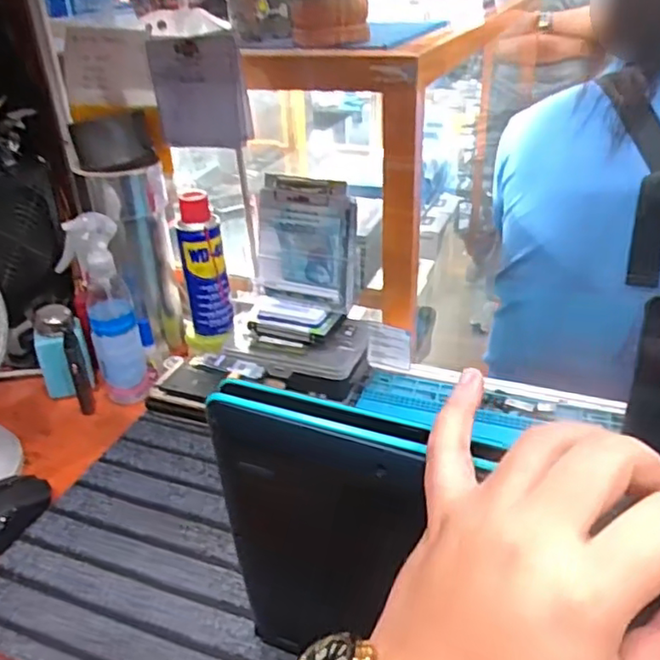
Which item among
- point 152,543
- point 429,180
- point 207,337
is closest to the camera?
point 152,543

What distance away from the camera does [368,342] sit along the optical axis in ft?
2.48

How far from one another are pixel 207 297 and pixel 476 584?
57.6cm

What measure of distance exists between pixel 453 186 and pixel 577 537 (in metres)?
1.36

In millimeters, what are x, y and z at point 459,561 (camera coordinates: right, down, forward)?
(49, 88, 237)

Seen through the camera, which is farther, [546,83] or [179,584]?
[546,83]

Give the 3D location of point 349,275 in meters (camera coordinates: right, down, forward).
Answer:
(0.022, -0.061, 0.701)

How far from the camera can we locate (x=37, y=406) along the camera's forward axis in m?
0.77

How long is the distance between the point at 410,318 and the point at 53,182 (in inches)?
18.78

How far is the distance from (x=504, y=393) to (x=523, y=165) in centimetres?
37.5

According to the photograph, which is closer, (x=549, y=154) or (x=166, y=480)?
(x=166, y=480)

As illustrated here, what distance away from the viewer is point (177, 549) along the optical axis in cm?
56.0

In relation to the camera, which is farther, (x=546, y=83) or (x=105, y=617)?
(x=546, y=83)

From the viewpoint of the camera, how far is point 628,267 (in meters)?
0.80

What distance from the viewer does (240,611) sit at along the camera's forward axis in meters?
0.51

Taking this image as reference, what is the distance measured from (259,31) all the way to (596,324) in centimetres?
58.0

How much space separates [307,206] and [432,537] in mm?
483

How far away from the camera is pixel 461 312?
1578 millimetres

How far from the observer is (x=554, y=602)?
20.8 cm

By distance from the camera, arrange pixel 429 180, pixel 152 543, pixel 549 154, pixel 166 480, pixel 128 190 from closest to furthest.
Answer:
pixel 152 543 < pixel 166 480 < pixel 128 190 < pixel 549 154 < pixel 429 180

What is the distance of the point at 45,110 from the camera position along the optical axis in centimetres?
75.6

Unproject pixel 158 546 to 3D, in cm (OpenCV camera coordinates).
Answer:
(-15.4, 19.4, 56.3)

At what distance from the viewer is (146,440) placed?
0.68m
